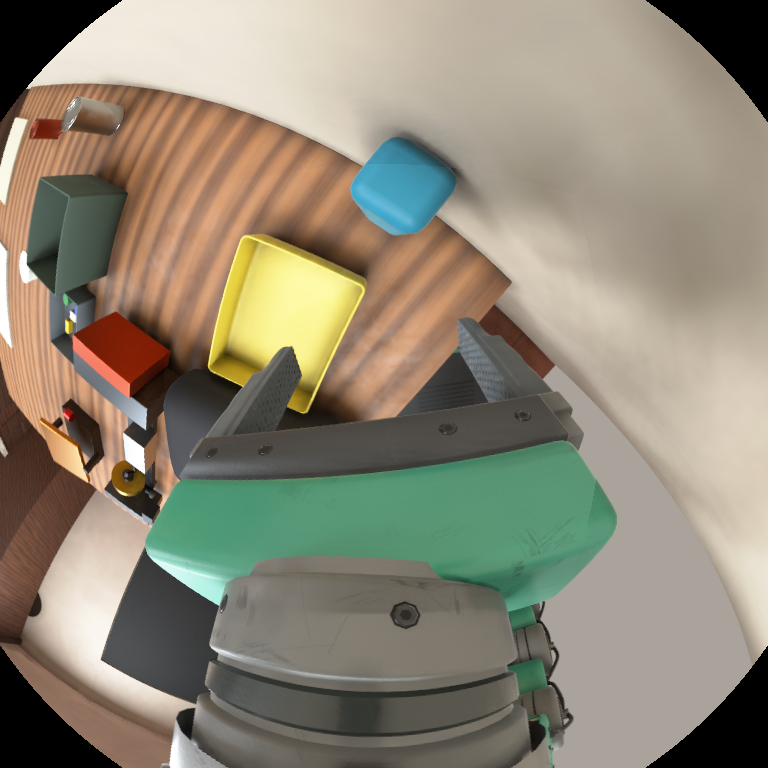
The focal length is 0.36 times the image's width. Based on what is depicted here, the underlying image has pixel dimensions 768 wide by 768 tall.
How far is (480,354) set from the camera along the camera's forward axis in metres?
0.133

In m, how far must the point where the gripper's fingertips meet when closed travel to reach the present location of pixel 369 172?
0.117

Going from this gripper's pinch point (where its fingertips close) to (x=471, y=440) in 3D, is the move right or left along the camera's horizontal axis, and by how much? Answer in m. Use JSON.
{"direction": "right", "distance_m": 0.026}

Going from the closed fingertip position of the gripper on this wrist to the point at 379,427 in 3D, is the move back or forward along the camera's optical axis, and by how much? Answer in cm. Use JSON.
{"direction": "back", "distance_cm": 11.0}

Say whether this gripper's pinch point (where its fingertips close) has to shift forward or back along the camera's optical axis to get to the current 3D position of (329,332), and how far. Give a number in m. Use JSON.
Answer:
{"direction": "forward", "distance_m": 0.235}

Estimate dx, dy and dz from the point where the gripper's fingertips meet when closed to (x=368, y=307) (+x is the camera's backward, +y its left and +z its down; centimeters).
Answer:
(-22.0, 1.8, -8.9)

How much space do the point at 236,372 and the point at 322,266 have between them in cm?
23.0

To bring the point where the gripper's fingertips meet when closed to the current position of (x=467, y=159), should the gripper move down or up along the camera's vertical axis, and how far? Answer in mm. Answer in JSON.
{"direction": "up", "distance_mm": 106}

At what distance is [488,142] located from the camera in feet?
0.293

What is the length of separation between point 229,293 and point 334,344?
179 mm

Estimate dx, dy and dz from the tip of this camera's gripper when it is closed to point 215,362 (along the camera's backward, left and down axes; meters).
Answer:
(-0.216, 0.270, -0.011)

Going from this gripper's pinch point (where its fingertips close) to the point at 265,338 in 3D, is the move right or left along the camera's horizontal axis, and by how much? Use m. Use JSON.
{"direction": "left", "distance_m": 0.186}

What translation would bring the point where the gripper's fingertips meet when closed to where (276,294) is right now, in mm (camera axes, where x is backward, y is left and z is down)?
(-203, 157, -111)

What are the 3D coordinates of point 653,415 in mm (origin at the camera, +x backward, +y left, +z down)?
(-230, -332, 39)

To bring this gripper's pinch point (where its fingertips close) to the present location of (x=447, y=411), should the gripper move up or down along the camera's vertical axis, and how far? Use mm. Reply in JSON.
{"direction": "down", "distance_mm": 32}

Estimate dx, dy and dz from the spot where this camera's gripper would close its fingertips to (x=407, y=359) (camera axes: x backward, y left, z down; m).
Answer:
(-0.263, -0.043, -0.015)

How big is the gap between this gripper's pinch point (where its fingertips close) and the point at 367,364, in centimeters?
26.8

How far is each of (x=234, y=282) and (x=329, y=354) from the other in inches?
7.30

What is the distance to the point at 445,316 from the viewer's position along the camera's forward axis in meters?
0.411

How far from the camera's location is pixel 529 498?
0.149 ft
